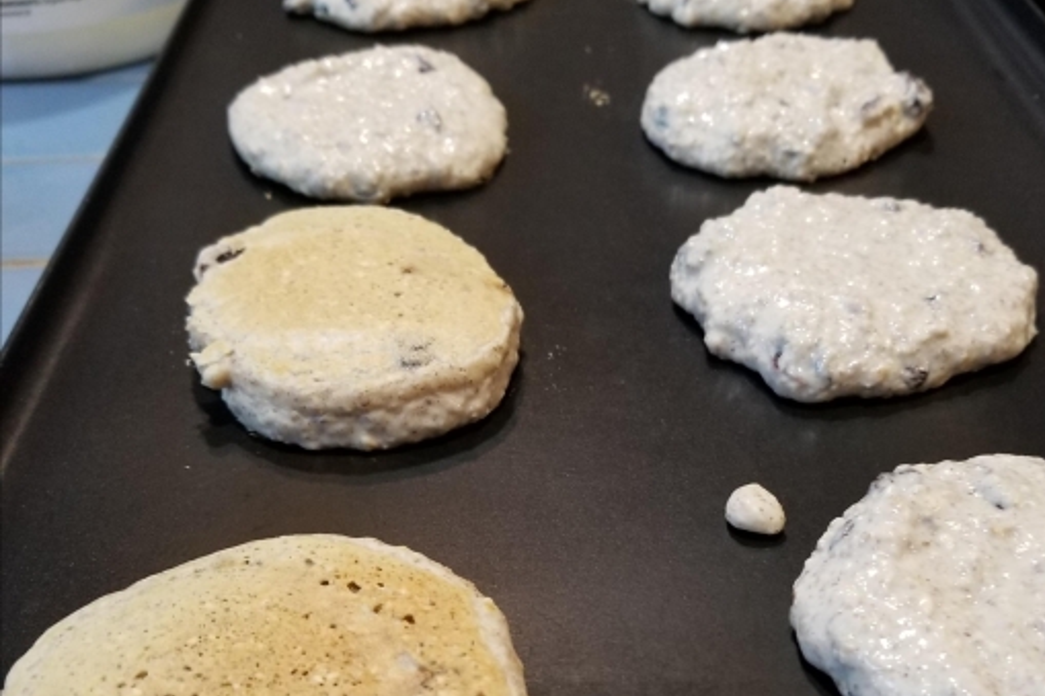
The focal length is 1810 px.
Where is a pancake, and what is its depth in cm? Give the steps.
Position in the image: (853, 294)
Edges: (672, 278), (1033, 306)
Size in pixels = √((1033 − 672)² + (306 − 278)²) = 362 px
True size ≈ 11.1 cm
Distance = focal length × true size / size in pixels = 1810 × 11.1 / 362 = 55.5 cm
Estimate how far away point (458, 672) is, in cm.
46.0
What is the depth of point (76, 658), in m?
0.461
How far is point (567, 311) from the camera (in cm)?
56.7
